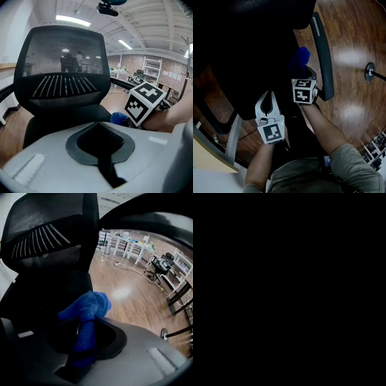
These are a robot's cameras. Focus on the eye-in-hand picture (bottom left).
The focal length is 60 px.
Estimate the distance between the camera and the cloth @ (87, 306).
10.7 centimeters.

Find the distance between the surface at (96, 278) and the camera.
96.8 centimeters.

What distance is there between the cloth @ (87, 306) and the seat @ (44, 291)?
19.0 centimeters.

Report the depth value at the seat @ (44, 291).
16.5 centimeters.

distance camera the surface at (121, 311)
65.9 centimeters.

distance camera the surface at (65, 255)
17.7 centimeters.

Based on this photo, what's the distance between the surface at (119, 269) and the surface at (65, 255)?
140.1 centimeters.

